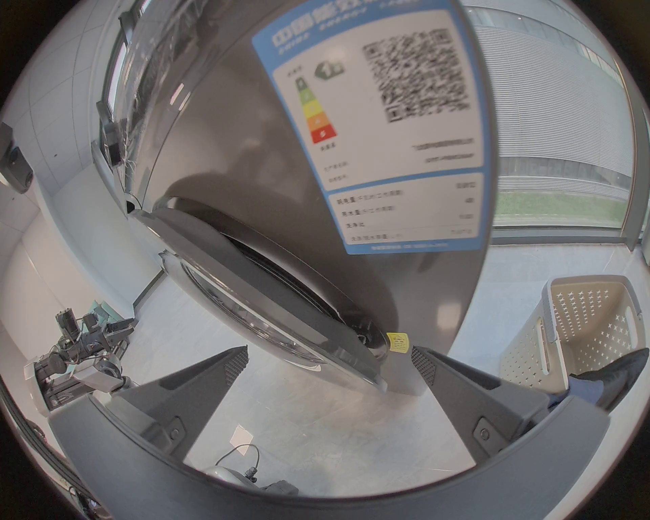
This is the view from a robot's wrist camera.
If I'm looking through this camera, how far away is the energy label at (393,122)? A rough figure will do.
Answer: 5 cm
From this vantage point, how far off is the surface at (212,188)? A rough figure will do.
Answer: 10 cm
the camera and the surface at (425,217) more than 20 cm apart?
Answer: no
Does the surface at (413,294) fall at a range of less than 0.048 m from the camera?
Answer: no
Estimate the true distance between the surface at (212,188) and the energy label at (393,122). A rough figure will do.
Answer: 11 cm
